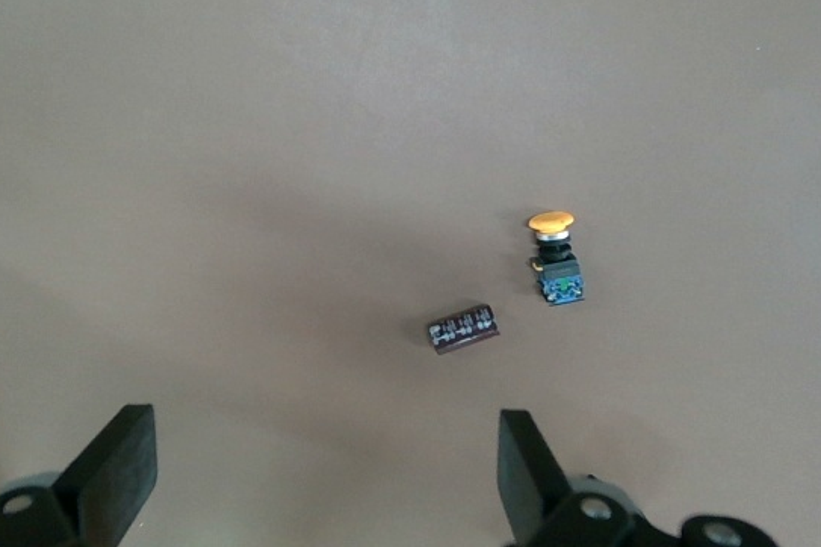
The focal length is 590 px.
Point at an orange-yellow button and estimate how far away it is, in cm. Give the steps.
Position in the image: (554, 222)
Edges: (528, 222), (572, 222)
Apparent size = 572 - 528 = 44 px
Physical size: about 3.7 cm
Distance = focal length * physical size / apparent size = 590 * 3.7 / 44 = 49.6 cm
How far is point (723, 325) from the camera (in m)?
0.549
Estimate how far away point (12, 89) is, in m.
0.554
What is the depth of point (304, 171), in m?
0.550
